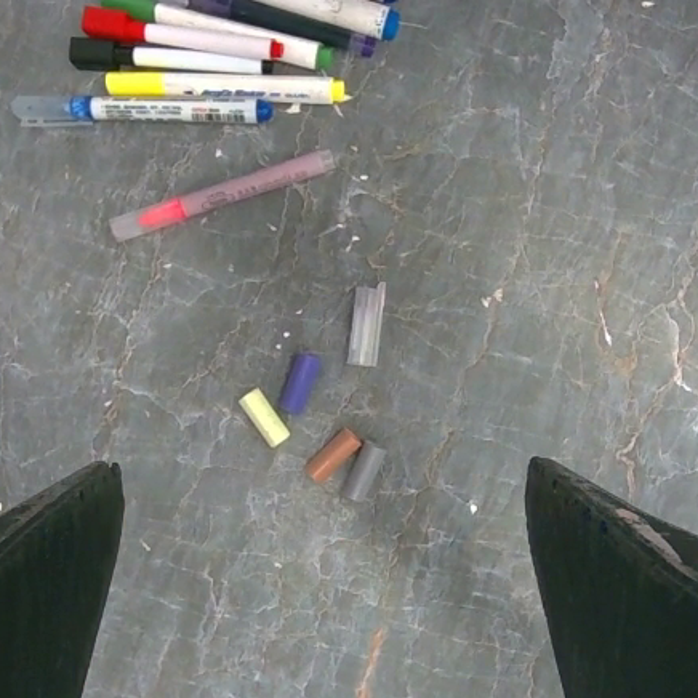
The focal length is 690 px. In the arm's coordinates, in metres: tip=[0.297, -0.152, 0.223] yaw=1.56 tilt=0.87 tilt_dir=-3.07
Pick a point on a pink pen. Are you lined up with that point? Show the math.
Pink pen: pixel (224, 196)
Where the gripper would land if lowered straight down: (365, 414)
Offset right in the picture ≈ -0.070 m
Offset up in the picture ≈ 0.112 m
Picture right, in the arm's axes = (cos(yaw), sin(yaw)) = (cos(1.56), sin(1.56)) = (0.011, 1.000)
Picture up, in the arm's axes = (-sin(yaw), cos(yaw)) = (-1.000, 0.011)
Move = offset right · picture right + offset up · picture up = -0.070 · (0.011, 1.000) + 0.112 · (-1.000, 0.011) = (-0.113, -0.069) m
Goal = tip + move = (0.297, -0.152) + (-0.113, -0.069) = (0.184, -0.221) m
Distance to move = √((-0.113)² + (-0.069)²) = 0.132 m
Lined up (within 0.02 m)? 0.132 ≥ 0.02, so no
